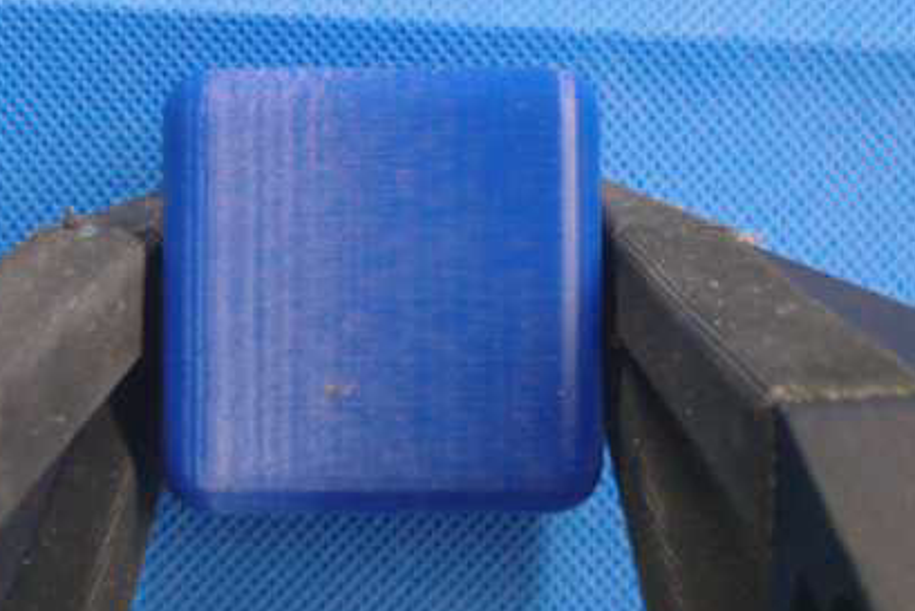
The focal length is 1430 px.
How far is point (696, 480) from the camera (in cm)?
12.9
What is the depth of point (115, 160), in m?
0.173
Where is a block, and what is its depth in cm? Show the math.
Position in the image: (383, 242)
Edge pixels: (381, 70), (381, 511)
Apparent size = 511 - 70 = 441 px
Actual size: about 4.1 cm
Depth = focal length * actual size / apparent size = 1430 * 4.1 / 441 = 13.3 cm
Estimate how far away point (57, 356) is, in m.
0.112
